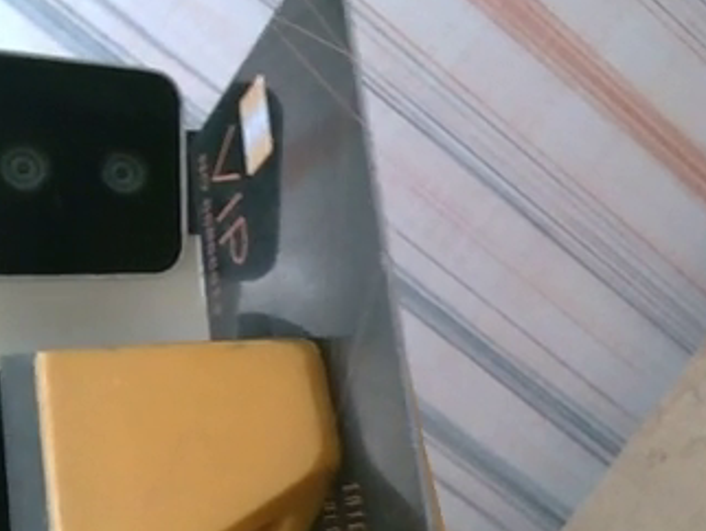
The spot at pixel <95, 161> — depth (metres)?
About 0.173 metres from the camera.
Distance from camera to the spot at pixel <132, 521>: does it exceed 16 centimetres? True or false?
False.
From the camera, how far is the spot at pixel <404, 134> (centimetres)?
It's 67.4 centimetres away.
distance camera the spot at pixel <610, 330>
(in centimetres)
69.5 centimetres.
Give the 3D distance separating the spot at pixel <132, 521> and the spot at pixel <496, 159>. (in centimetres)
Roughly 61.1 centimetres in a straight line.
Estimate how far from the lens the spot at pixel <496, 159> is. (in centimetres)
Roughly 68.0 centimetres from the viewpoint.
